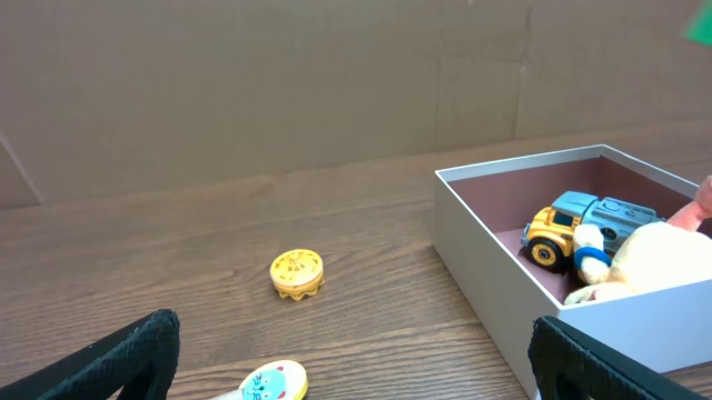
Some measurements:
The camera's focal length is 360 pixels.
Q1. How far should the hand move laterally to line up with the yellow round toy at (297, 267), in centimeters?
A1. left 5.7 cm

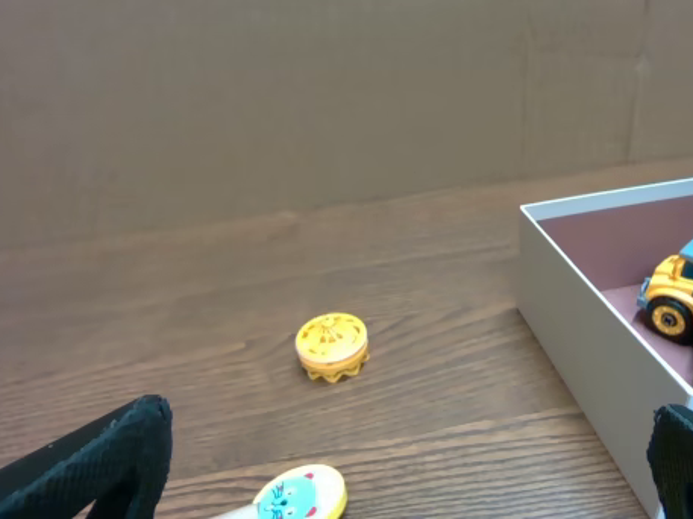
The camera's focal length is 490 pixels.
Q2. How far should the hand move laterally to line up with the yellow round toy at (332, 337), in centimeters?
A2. left 5.7 cm

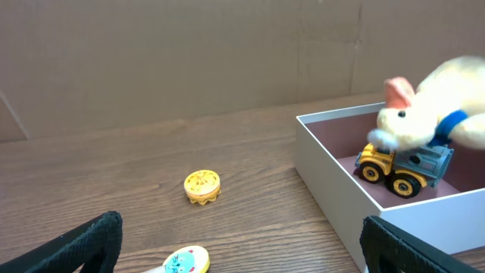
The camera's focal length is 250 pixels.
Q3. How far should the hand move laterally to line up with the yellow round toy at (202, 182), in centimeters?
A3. left 5.7 cm

